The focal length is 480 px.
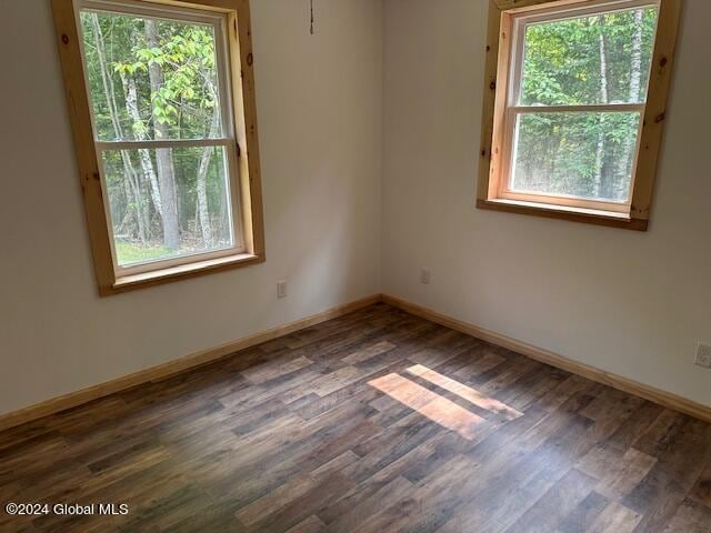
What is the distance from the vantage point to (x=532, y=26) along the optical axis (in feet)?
9.23

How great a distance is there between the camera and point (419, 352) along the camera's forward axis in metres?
3.20

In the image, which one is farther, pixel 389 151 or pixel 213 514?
pixel 389 151

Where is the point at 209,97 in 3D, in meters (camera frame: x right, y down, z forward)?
(-0.87, -1.01, 2.86)

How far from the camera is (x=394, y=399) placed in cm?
265

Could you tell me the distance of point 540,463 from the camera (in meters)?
2.13

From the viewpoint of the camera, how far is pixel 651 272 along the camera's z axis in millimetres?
2496

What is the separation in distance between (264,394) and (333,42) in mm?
2352

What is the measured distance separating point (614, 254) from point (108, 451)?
2761 millimetres

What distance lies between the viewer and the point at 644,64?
2.41 meters

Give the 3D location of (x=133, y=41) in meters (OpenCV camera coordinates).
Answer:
(-1.17, -1.19, 2.53)

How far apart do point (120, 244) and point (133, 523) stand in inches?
58.1

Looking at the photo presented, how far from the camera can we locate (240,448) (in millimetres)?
2252

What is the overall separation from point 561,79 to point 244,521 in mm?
2757

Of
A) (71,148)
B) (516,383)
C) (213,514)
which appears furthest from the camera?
(516,383)

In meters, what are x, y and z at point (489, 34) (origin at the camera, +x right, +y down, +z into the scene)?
(0.81, -1.41, 2.91)

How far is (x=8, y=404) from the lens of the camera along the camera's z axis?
2.39 metres

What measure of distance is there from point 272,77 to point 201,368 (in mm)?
1878

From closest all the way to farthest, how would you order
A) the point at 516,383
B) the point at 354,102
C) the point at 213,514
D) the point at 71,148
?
the point at 213,514
the point at 71,148
the point at 516,383
the point at 354,102

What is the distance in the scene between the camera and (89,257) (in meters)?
2.50

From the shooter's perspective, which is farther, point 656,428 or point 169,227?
point 169,227

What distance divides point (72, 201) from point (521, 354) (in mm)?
2767

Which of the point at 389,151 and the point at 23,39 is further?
the point at 389,151
